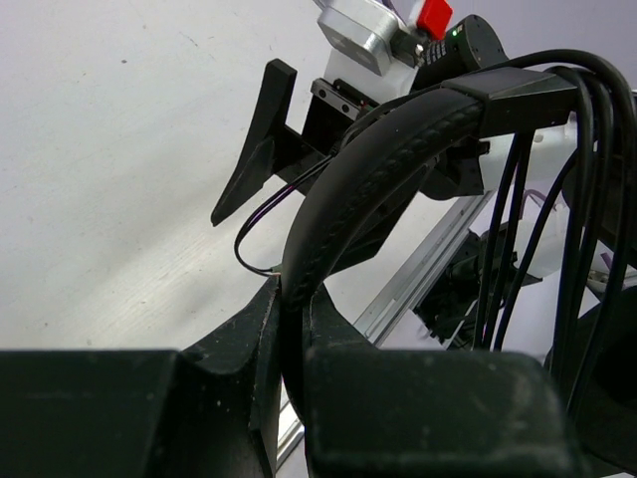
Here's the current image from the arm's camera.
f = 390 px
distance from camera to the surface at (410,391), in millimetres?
31

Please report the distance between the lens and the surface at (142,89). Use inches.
20.8

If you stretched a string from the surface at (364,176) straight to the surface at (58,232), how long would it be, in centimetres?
44.4

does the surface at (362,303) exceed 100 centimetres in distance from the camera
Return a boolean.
False

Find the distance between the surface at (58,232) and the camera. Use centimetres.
43.0

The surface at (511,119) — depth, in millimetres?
97

